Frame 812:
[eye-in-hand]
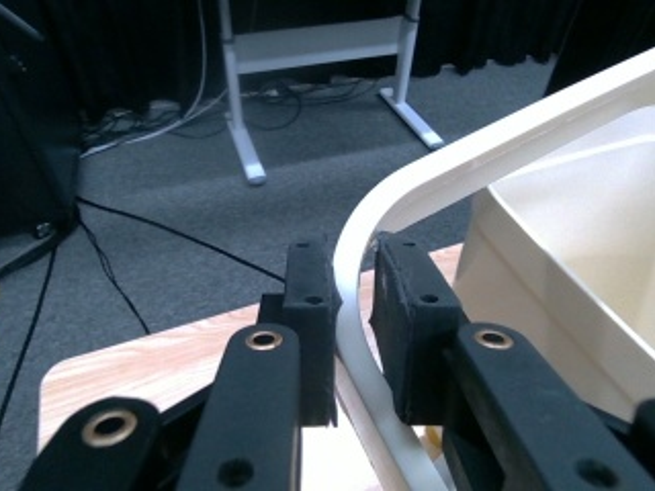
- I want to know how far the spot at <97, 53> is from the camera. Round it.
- Relative to the camera, the spot at <97, 53> sits at a depth of 1.7 m.
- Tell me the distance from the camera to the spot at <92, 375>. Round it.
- In this image, the depth of the spot at <92, 375> is roughly 0.4 m.
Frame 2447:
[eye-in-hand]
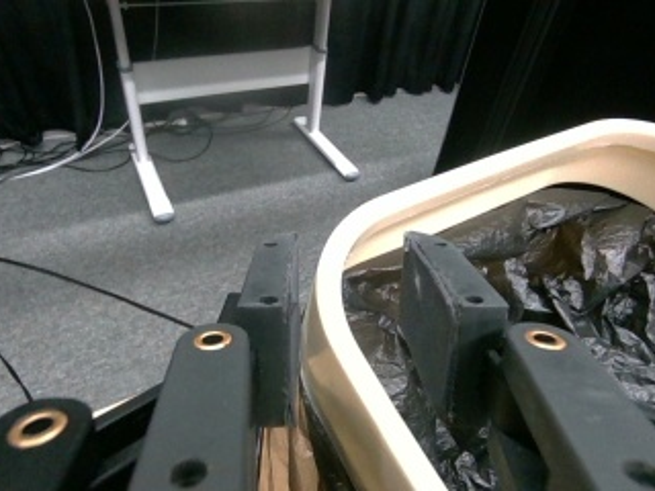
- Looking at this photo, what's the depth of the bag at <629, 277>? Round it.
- The bag at <629, 277> appears at a camera distance of 0.2 m.
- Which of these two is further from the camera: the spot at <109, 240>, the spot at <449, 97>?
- Between the spot at <109, 240> and the spot at <449, 97>, the one lying at greater depth is the spot at <449, 97>.
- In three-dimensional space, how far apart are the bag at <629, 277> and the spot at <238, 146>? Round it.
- The estimated distance from the spot at <238, 146> to the bag at <629, 277> is 1.8 m.
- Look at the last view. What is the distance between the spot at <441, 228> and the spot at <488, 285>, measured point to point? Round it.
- In the real scene, the spot at <441, 228> and the spot at <488, 285> are separated by 0.1 m, point to point.
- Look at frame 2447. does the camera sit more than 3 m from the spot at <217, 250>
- no
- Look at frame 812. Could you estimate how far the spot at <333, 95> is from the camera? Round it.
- In camera coordinates, the spot at <333, 95> has a depth of 2.1 m.
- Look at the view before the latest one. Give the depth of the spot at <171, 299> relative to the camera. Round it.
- The distance from the camera to the spot at <171, 299> comes out to 1.3 m.
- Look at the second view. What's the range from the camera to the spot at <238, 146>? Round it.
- The spot at <238, 146> has a depth from the camera of 1.9 m.
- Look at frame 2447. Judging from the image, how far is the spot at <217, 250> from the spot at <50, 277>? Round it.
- distance from the spot at <217, 250> to the spot at <50, 277> is roughly 0.5 m
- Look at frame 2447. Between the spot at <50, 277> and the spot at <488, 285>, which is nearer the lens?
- Of the spot at <488, 285> and the spot at <50, 277>, the shallower in depth is the spot at <488, 285>.
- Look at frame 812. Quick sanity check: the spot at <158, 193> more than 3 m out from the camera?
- no
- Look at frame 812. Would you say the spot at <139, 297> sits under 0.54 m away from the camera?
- no
